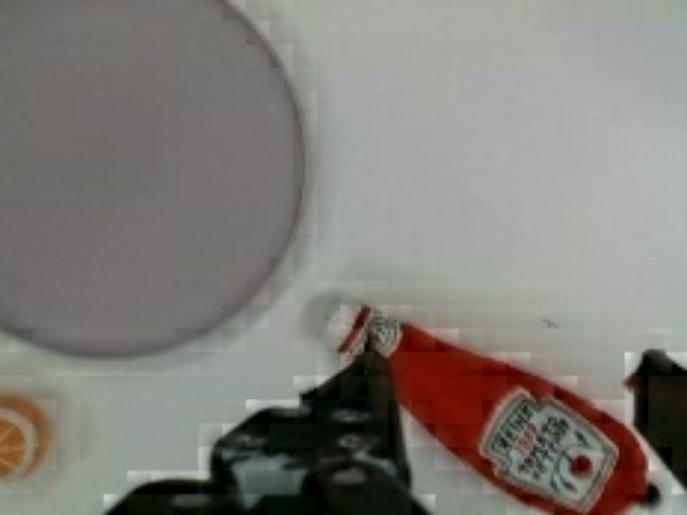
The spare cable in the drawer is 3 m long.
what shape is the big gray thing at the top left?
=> round
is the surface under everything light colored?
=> yes, it's whitish
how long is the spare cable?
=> The spare cable is 3 m long.
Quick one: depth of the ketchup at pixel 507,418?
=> 54.8 centimeters
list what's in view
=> gray disc, ketchup bottle, orange slice item, black gripper
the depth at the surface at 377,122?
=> 57.5 centimeters
